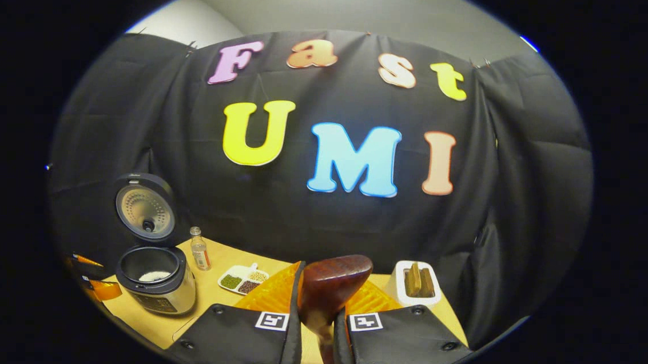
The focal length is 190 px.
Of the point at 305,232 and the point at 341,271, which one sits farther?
the point at 305,232

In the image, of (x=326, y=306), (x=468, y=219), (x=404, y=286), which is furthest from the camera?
(x=468, y=219)

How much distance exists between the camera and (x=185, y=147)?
73.2 centimetres

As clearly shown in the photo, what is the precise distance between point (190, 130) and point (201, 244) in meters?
0.652

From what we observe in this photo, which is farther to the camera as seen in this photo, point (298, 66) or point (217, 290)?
point (298, 66)

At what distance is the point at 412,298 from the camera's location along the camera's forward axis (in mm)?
297

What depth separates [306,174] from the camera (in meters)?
0.698

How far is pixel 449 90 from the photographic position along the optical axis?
66.4 centimetres

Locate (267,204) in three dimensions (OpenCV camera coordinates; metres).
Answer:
(-0.229, 0.102, 0.712)

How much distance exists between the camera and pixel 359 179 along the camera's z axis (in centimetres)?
68.4

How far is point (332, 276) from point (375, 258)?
73.2cm

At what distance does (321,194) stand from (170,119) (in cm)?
102.0

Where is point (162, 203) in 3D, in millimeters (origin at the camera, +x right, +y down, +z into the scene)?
(-502, 72, 400)

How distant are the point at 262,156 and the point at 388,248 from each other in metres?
0.674

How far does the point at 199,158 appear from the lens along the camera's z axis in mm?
726

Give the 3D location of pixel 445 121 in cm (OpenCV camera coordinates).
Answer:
(56.7, -32.3, 66.8)

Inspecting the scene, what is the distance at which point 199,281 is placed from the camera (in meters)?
0.439

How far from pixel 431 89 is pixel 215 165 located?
1.101 m

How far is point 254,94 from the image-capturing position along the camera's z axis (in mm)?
695

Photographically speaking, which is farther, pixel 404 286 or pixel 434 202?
pixel 434 202

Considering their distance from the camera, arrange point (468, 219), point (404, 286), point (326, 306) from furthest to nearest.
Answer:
1. point (468, 219)
2. point (404, 286)
3. point (326, 306)

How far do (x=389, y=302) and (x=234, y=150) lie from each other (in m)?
0.786

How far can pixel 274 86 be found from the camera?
68.9cm
